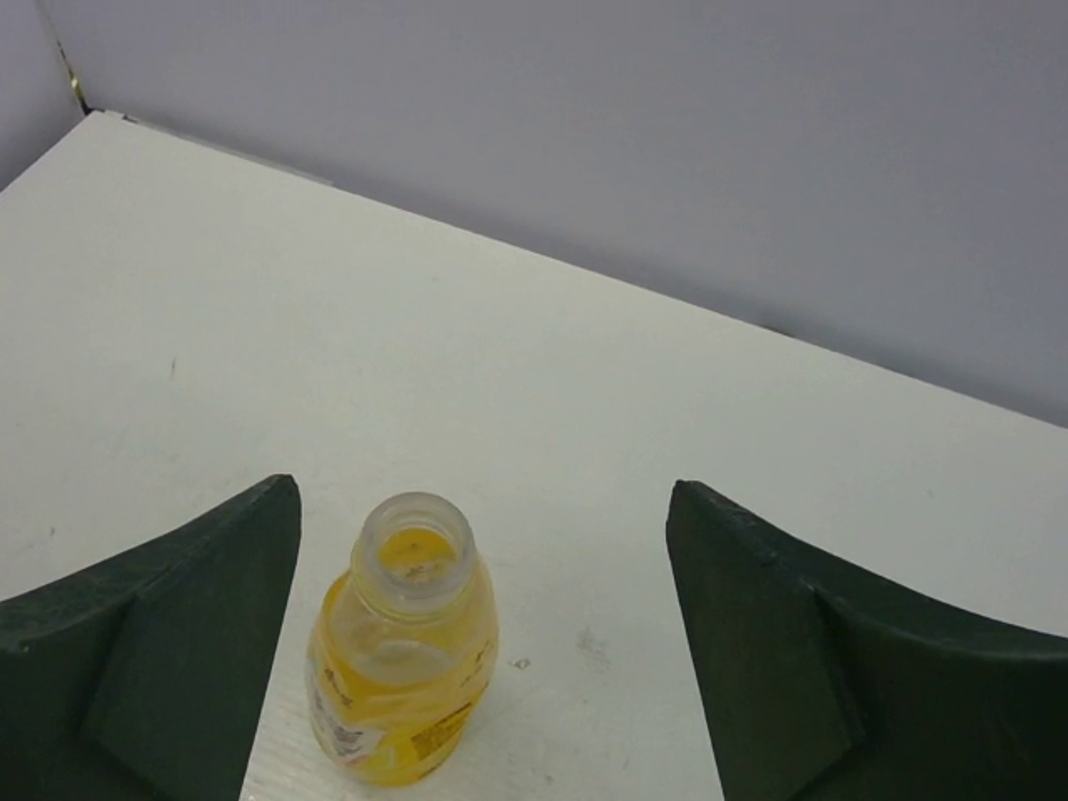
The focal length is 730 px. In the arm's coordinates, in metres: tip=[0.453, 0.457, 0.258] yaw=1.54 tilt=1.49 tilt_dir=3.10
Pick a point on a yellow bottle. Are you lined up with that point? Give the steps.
Yellow bottle: at (401, 654)
Going straight down, the gripper lands at: (472, 548)
Offset right in the image ≈ -0.017 m
Offset up in the image ≈ -0.016 m
Image right, in the arm's axes = (cos(yaw), sin(yaw)) = (cos(1.54), sin(1.54)) = (0.031, 1.000)
Image up, in the arm's axes = (-sin(yaw), cos(yaw)) = (-1.000, 0.031)
Move = offset right × image right + offset up × image up = -0.017 × (0.031, 1.000) + (-0.016) × (-1.000, 0.031) = (0.015, -0.017) m
Goal = tip + move = (0.453, 0.457) + (0.015, -0.017) = (0.468, 0.440) m
Length of the move = √(0.015² + (-0.017)²) = 0.023 m
Lined up (within 0.02 m)? 0.023 ≥ 0.02, so no
